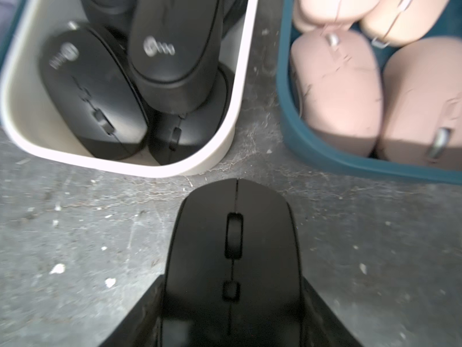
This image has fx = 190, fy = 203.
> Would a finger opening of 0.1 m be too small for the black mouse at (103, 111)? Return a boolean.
False
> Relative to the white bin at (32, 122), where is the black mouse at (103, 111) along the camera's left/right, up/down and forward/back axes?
0.054 m to the right, then 0.006 m up, then 0.004 m back.
